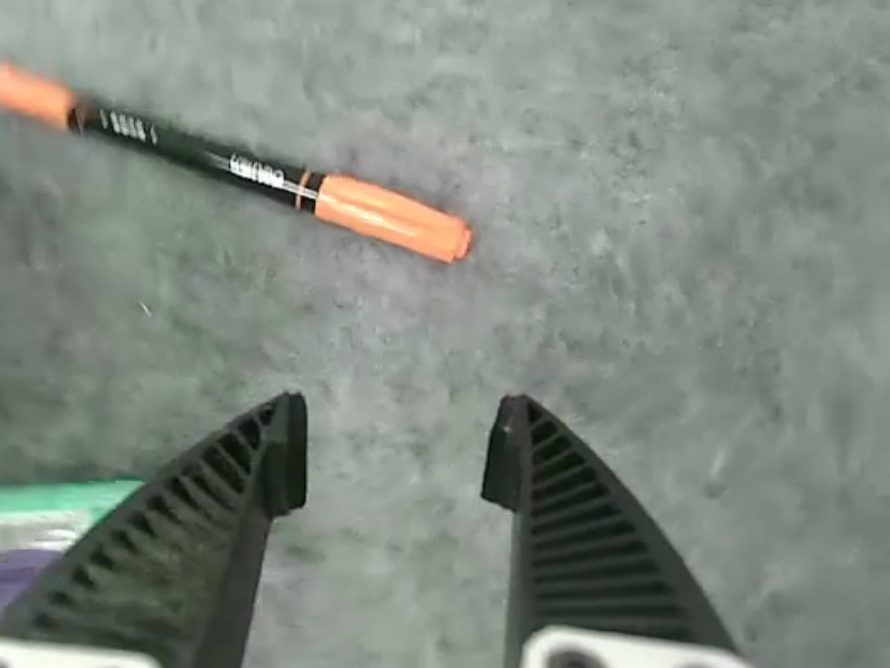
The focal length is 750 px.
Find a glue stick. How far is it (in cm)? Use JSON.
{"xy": [24, 518], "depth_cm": 18.0}
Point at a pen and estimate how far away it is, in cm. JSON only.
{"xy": [231, 164], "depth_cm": 20.7}
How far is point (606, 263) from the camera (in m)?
0.200
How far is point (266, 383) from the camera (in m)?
0.201
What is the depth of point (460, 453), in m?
0.195
